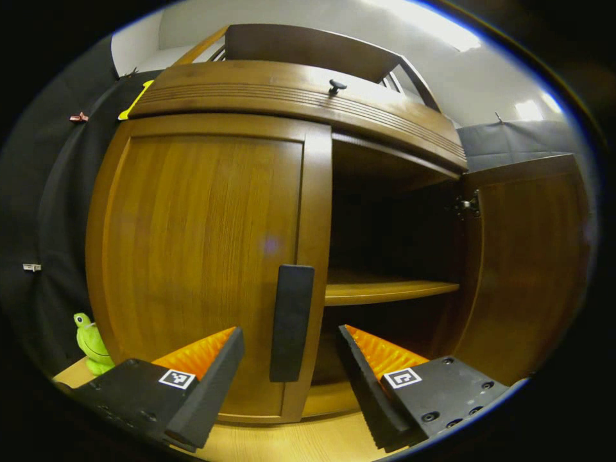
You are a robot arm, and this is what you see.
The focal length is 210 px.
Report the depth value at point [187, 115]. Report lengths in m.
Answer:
Approximately 0.176 metres.
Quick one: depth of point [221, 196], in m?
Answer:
It's 0.187 metres away.
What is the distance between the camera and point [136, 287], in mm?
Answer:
Point [136, 287] sits about 153 millimetres away.
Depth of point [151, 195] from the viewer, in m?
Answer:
The camera is 0.164 metres from point [151, 195].
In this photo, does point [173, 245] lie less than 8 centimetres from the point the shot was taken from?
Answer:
nope
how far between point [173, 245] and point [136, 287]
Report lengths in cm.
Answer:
It comes to 7.2 centimetres.
